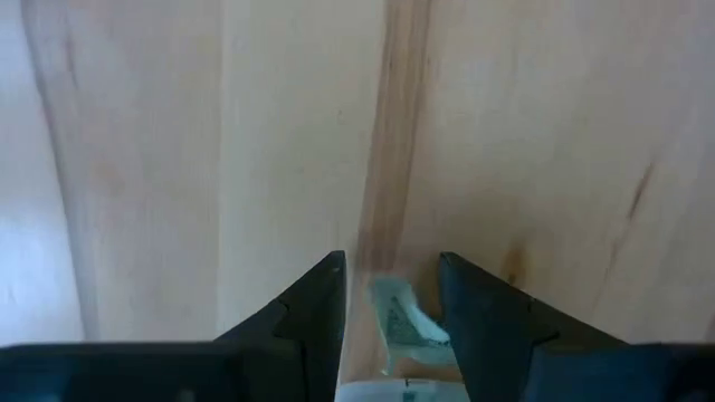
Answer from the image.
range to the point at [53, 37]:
10.0 centimeters.
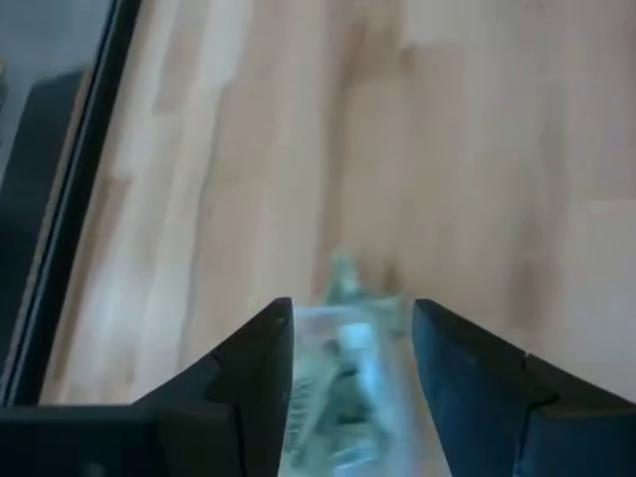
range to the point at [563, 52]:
23.1 centimeters.
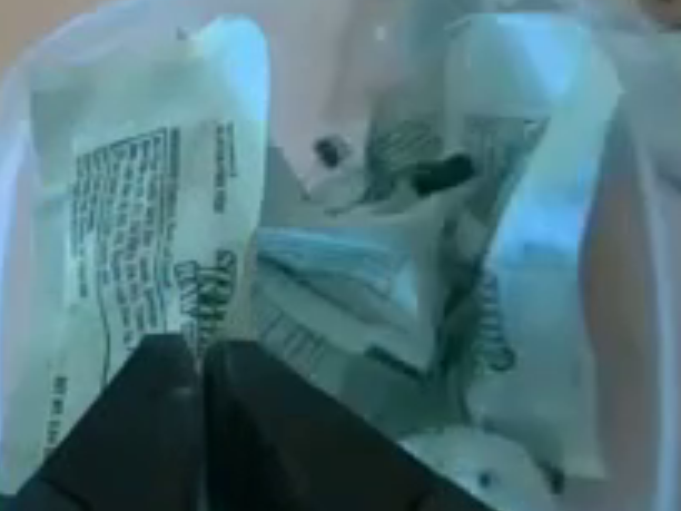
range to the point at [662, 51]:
16.2 centimeters.
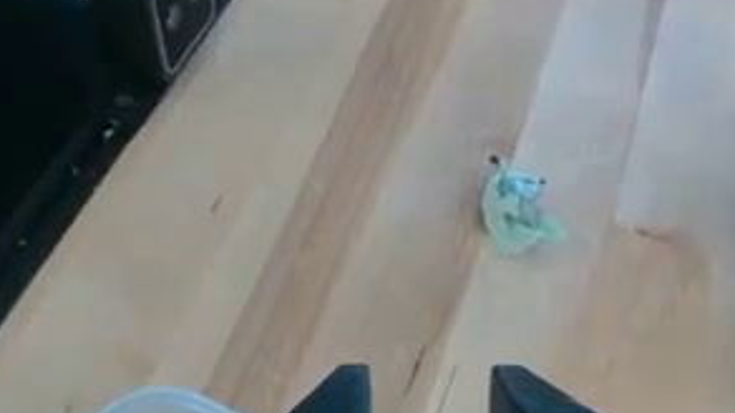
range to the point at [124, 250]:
29.2 centimeters.
